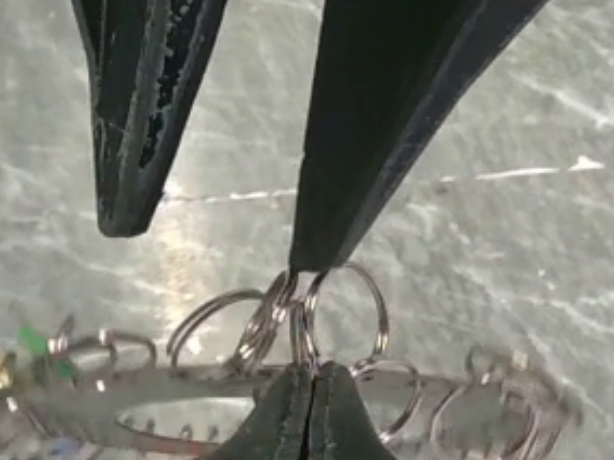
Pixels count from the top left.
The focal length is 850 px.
The depth of the surface at x=208, y=167 is 50.6cm.
Looking at the surface at x=59, y=314 and the surface at x=515, y=188, what sits nearer the lens is the surface at x=59, y=314.
In camera coordinates, the surface at x=111, y=357 has a depth of 45.5cm.
The z-distance from the camera to the surface at x=271, y=188 is 51.2cm.
Seen from the camera, the surface at x=260, y=242 lies at a depth of 49.9cm.
The camera is separated from the surface at x=221, y=104 by 52.2cm.
